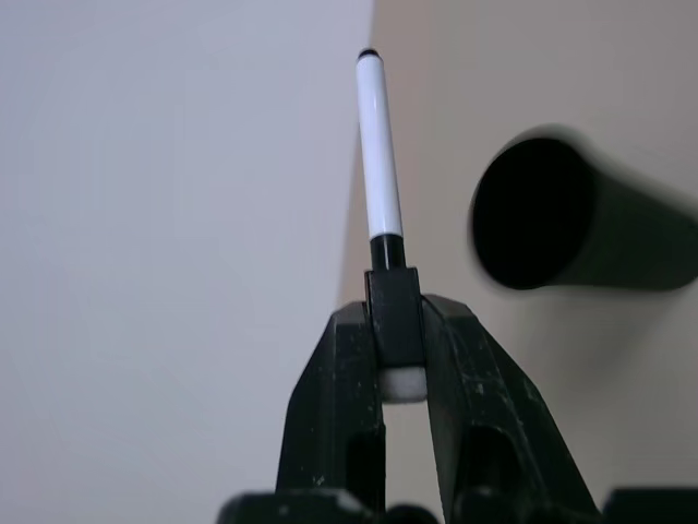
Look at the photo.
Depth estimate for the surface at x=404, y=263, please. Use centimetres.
Roughly 10.6 centimetres.
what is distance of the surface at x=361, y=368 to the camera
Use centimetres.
Depth: 7.2 centimetres.
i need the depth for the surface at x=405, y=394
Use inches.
It's roughly 3.4 inches from the lens.
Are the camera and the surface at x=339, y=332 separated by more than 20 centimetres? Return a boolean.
false
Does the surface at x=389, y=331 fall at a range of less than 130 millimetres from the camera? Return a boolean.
true
